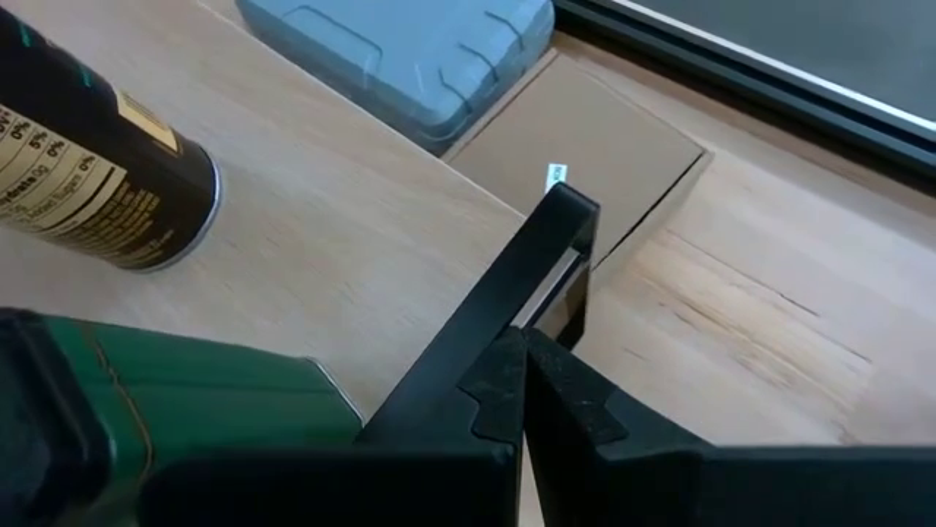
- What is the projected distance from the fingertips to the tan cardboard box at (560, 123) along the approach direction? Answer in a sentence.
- Measured along the approach axis, the fingertips are short of the tan cardboard box by 16.7cm.
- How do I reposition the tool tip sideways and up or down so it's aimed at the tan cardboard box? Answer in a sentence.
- The end effector points straight at the tan cardboard box after shifting 3.3cm to the right and 3.8cm up.
